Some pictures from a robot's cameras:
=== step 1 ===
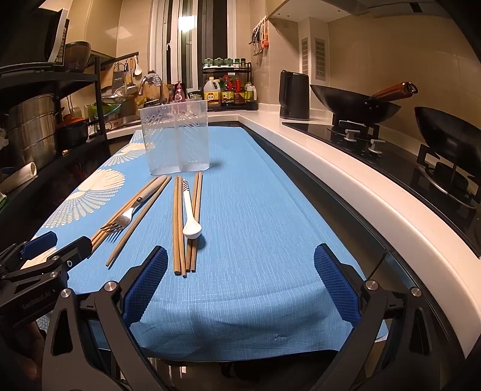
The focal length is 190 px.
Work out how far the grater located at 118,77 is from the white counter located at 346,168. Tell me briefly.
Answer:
About 175.7 cm, straight-line.
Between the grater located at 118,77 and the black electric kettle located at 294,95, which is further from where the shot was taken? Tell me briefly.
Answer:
The grater is farther.
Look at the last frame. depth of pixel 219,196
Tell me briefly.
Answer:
Roughly 30.0 cm.
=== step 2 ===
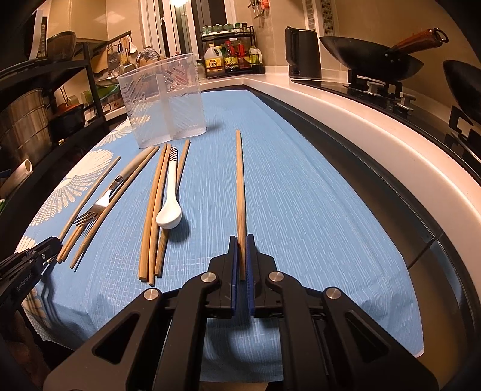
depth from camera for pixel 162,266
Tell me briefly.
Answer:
It's about 12.1 cm away.
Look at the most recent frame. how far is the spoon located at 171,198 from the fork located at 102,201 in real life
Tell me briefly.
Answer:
I get 11.0 cm.
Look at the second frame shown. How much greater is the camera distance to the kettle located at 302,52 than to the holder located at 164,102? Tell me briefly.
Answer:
Close to 28.0 cm.
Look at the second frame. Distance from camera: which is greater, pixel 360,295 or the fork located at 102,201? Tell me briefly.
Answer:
The fork located at 102,201 is the more distant one.
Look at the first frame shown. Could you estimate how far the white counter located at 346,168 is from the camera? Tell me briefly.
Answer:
26.5 cm.
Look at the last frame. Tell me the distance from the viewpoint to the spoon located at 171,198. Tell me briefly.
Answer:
Estimated at 16.4 cm.
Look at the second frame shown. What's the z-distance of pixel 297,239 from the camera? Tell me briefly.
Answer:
12.8 cm or so.
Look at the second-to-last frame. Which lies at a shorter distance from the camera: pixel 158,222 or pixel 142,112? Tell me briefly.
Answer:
That would be pixel 158,222.
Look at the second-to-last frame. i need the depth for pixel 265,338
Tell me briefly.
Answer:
Approximately 13.5 cm.
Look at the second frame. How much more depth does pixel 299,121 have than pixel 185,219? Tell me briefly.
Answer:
About 17.4 cm.
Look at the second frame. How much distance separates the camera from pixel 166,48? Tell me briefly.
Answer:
107.9 cm from the camera.
